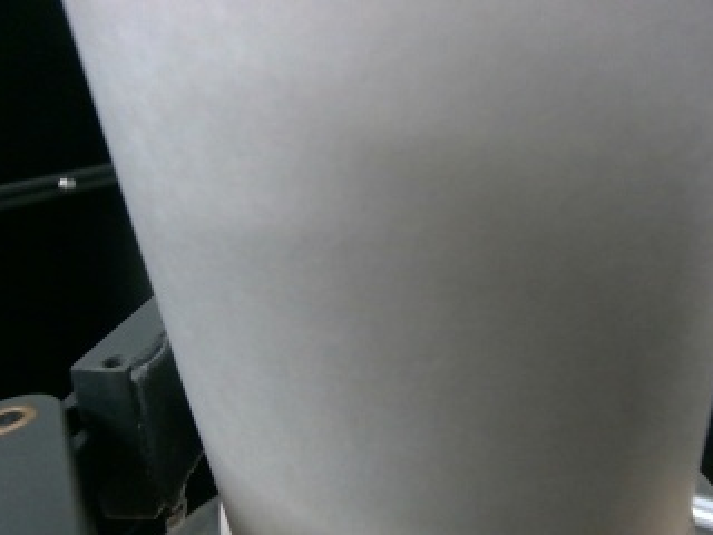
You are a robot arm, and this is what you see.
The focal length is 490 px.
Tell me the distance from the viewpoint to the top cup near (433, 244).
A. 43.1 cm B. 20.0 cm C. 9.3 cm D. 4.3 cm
D. 4.3 cm
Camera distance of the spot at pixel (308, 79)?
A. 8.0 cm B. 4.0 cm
B. 4.0 cm
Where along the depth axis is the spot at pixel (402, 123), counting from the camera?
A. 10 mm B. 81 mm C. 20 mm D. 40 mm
D. 40 mm
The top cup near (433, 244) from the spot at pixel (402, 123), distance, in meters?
0.011 m
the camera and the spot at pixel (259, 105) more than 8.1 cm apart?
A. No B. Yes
A. No
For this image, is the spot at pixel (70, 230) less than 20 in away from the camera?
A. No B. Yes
A. No
